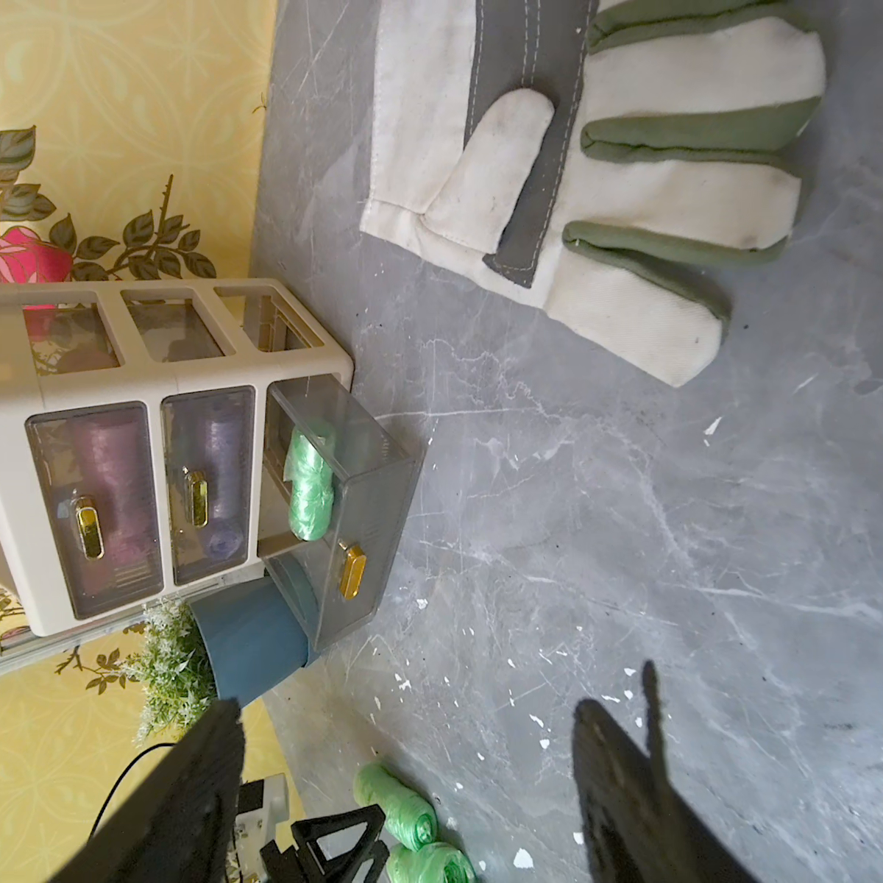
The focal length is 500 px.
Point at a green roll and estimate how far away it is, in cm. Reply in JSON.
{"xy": [410, 820], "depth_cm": 43.9}
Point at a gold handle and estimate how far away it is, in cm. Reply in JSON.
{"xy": [87, 516], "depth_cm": 34.3}
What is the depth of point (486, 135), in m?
0.25
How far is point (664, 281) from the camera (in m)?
0.20
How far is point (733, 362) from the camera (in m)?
0.20
